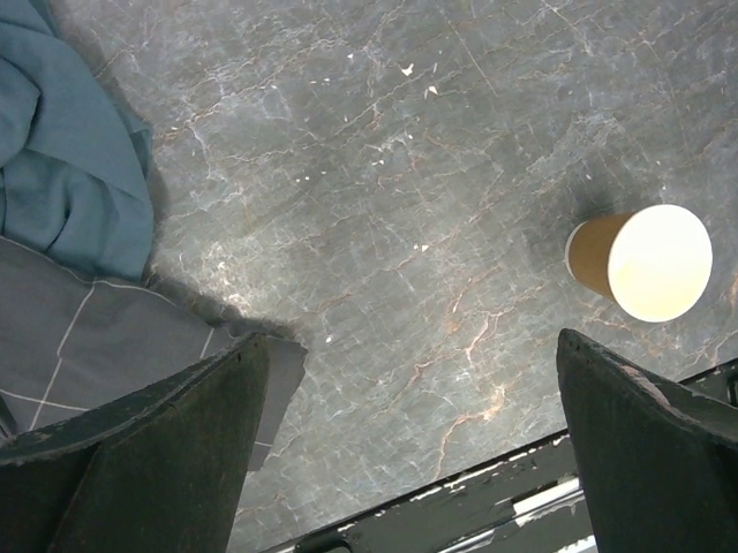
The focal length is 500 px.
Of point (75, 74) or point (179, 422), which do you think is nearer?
point (179, 422)

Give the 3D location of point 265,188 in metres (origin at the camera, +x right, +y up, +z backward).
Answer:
(-0.079, 0.069, -0.398)

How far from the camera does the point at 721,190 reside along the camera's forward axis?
44.7 cm

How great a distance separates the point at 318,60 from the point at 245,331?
0.722ft

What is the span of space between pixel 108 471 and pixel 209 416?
0.03m

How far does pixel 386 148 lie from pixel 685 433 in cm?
35.7

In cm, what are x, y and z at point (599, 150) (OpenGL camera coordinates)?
(20.5, 11.3, -42.6)

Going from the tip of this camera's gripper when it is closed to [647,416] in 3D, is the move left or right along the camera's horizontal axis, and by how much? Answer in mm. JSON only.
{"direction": "right", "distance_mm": 37}

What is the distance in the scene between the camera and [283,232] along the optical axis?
404mm

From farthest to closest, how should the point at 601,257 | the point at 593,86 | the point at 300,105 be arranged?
the point at 593,86, the point at 300,105, the point at 601,257

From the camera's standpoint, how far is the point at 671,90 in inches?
16.81

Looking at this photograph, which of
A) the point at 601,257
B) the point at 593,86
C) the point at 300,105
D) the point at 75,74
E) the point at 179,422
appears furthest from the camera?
the point at 593,86

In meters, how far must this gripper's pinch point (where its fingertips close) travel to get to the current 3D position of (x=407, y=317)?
0.28

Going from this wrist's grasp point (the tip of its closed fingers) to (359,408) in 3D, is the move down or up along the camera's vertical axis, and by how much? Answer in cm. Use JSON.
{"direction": "down", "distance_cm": 9.5}

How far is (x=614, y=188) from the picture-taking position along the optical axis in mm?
433

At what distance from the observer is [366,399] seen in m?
0.43

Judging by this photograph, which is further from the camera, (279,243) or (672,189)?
(672,189)

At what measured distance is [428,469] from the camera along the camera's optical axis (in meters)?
0.45

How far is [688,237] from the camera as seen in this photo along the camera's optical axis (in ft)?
1.14

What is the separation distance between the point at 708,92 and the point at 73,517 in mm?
546

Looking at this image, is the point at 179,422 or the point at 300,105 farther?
the point at 300,105

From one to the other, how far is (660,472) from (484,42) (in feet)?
1.30

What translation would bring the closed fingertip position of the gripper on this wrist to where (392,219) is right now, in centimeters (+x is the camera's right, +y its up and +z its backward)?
(0.8, 6.6, -26.4)

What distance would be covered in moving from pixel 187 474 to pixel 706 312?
1.702 ft

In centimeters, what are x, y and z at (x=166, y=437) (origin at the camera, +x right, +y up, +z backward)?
(-3.5, -2.8, -9.1)

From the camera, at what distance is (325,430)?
43.1 centimetres

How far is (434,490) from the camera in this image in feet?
1.48
